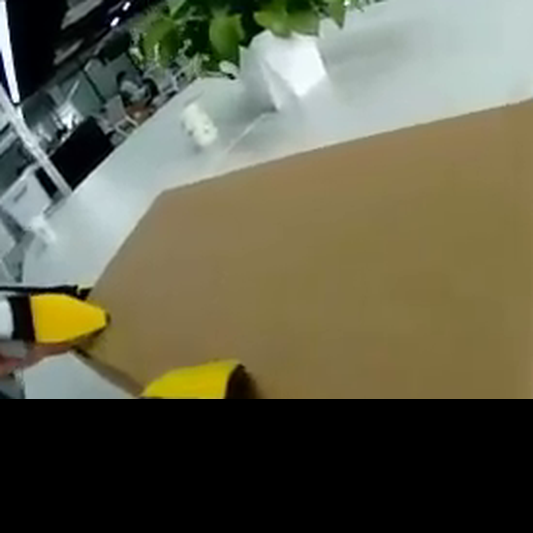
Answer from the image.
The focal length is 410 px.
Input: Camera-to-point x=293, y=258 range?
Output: Point x=293, y=258 is at a depth of 147 mm.
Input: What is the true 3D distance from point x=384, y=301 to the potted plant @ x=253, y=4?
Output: The actual distance between point x=384, y=301 and the potted plant @ x=253, y=4 is close to 532 mm.
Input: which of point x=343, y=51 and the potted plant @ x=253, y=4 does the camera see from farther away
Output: Of point x=343, y=51 and the potted plant @ x=253, y=4, the one farther from the camera is point x=343, y=51.
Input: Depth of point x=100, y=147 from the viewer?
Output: Point x=100, y=147 is at a depth of 2617 mm.
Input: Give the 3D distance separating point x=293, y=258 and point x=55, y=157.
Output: The estimated distance from point x=55, y=157 to point x=293, y=258 is 2668 mm.
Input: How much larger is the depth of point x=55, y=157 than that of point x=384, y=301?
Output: The additional distance from the camera to point x=55, y=157, beyond point x=384, y=301, is 2289 mm.
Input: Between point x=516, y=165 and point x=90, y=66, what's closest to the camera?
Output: Of point x=516, y=165 and point x=90, y=66, nearest the camera position is point x=516, y=165.
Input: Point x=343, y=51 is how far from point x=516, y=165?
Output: Point x=343, y=51 lies at a distance from point x=516, y=165 of about 720 mm.
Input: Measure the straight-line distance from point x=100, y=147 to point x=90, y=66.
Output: Point x=90, y=66 lies at a distance from point x=100, y=147 of about 3912 mm.
